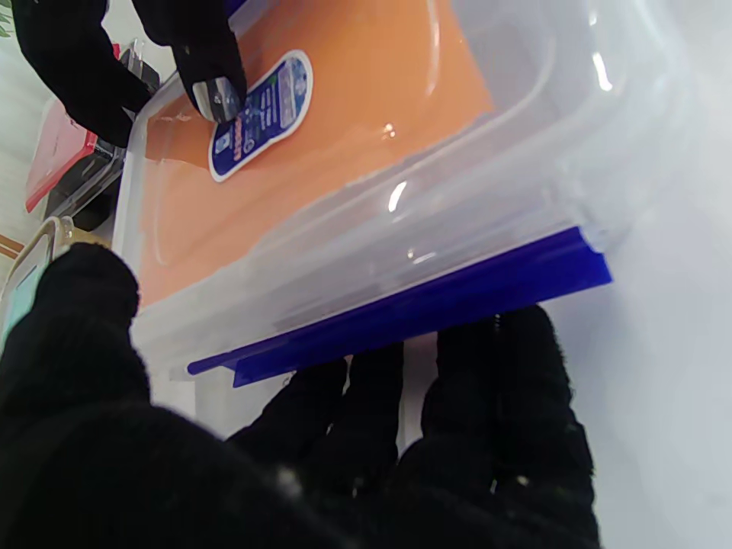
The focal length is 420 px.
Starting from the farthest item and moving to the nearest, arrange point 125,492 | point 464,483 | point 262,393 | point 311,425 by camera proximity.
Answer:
point 262,393
point 311,425
point 464,483
point 125,492

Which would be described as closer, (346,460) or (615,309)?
(346,460)

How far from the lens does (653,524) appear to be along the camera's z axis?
12.0cm

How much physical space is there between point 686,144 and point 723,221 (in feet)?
0.090

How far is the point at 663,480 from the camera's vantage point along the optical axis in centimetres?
12.1

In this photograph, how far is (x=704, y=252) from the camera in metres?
0.130

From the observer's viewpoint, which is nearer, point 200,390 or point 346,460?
point 346,460

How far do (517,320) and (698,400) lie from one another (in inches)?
2.12

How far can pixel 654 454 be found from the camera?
0.123m

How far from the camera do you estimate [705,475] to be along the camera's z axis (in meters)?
0.117

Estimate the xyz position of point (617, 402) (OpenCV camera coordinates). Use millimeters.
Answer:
(73, 38, 131)

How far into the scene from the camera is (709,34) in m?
0.144

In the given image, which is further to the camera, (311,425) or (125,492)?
(311,425)

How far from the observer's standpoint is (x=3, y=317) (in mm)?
463

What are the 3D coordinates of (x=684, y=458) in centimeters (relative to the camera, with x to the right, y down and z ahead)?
(8.4, 4.9, 12.0)

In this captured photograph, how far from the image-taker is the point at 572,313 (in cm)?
14.4

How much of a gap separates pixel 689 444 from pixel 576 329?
4.0cm

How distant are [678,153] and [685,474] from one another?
9.4 cm

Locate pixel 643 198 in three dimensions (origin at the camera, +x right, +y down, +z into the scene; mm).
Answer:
(87, -24, 142)

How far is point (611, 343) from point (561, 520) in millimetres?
73

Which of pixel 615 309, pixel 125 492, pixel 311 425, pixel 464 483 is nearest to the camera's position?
pixel 125 492

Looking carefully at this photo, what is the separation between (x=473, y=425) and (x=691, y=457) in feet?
0.221

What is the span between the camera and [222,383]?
0.751ft
